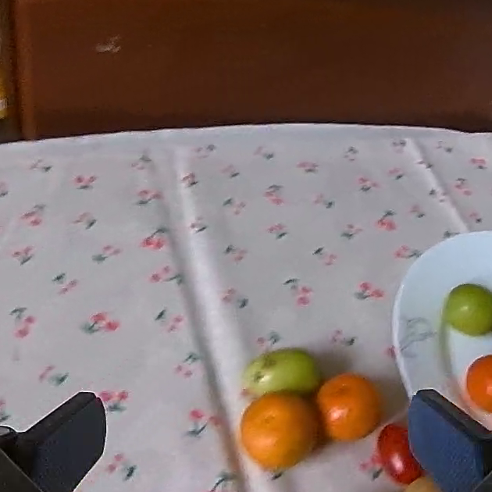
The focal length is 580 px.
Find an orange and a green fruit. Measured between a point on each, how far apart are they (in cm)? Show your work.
Orange: pixel (351, 405), depth ≈ 25.6 cm
Green fruit: pixel (472, 311), depth ≈ 30.5 cm
Difference across the image ≈ 8.5 cm
Depth difference = 30.5 - 25.6 = 4.9 cm
Distance = sqrt(difference across the image^2 + depth difference^2) = sqrt(8.5^2 + 4.9^2) = 9.8 cm
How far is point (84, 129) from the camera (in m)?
0.393
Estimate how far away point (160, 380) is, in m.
0.277
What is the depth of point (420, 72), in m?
0.424
